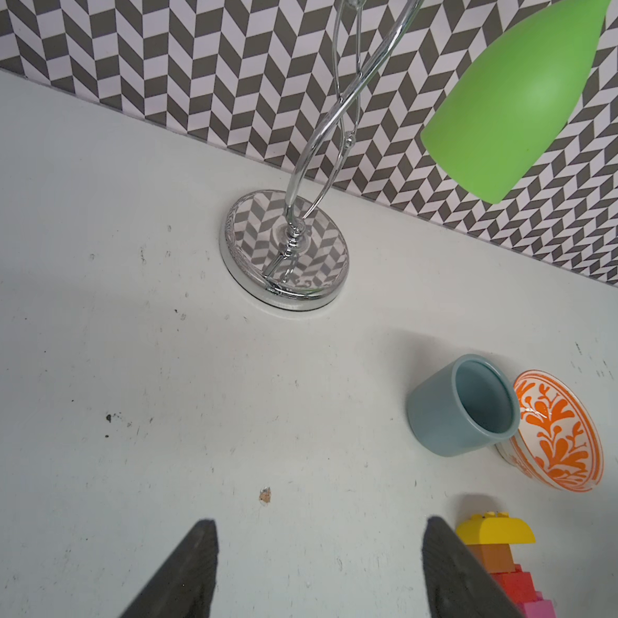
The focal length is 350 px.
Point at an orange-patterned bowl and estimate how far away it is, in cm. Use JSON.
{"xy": [553, 448], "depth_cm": 38.7}
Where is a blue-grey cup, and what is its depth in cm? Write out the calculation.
Pixel: (462, 409)
Endpoints: (418, 439), (508, 382)
Size in the image = √((508 - 418)² + (439 - 382)²) = 107 px
Actual size ≈ 9.8 cm
Distance = focal length × actual size / size in the image = 350 × 9.8 / 107 = 32.1 cm
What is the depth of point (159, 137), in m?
0.418
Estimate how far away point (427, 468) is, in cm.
34.3
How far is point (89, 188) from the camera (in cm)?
35.2
